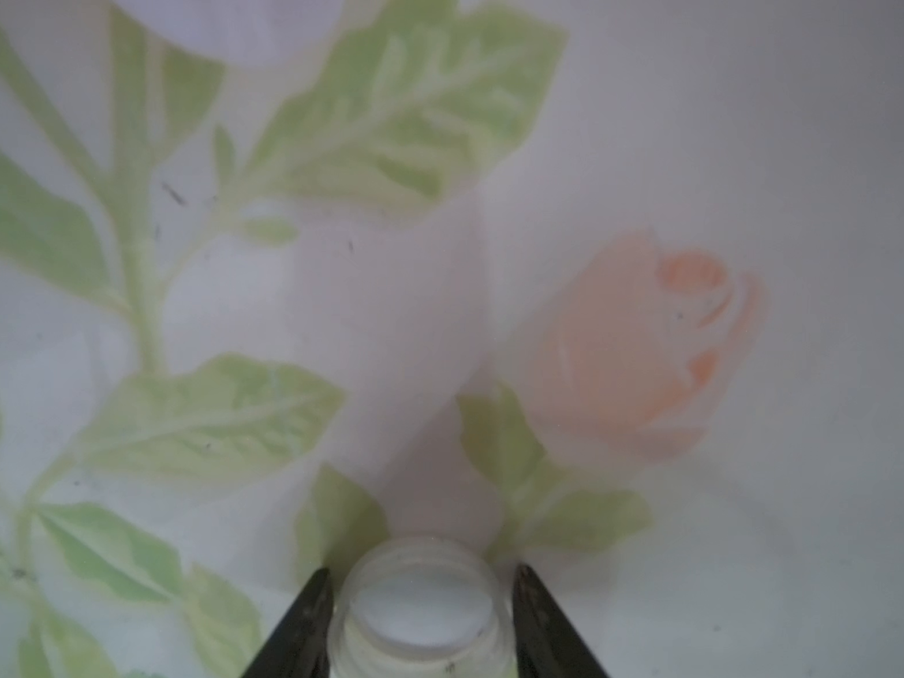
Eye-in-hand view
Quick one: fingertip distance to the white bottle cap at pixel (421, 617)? Distance is 0.007 metres.
